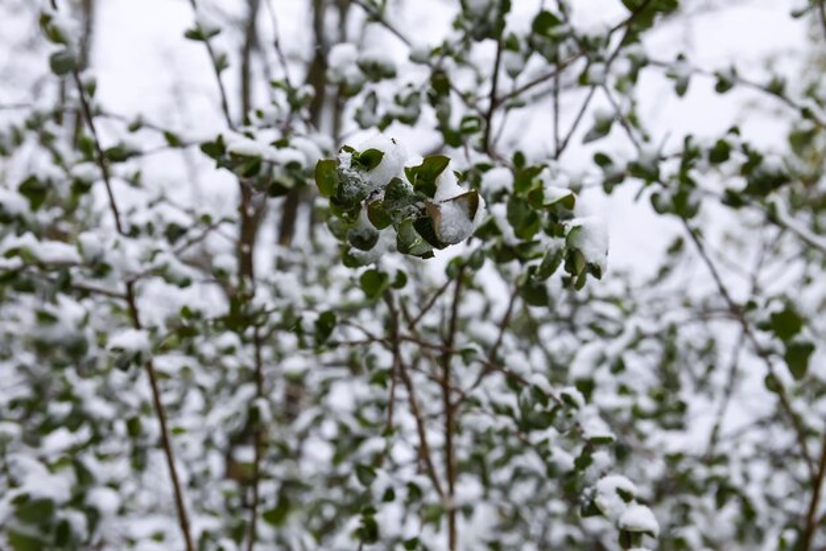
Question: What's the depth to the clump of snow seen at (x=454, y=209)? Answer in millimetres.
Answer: 472 mm

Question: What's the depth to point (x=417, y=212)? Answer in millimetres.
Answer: 486 mm

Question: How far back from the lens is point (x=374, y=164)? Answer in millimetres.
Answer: 477 mm

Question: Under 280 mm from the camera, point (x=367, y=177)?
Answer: no

